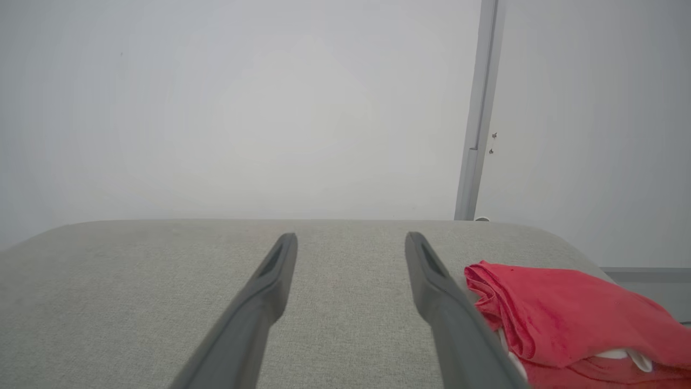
### I want to know how far pixel (110,306) is from the camera.
a) 3 cm b) 15 cm c) 32 cm d) 7 cm
c

### Kindly provide the distance between pixel (512,256) and pixel (566,126).
a) 48 cm b) 97 cm
a

### Compared with pixel (135,294), is pixel (427,162) farther from the camera?
a) No b) Yes
b

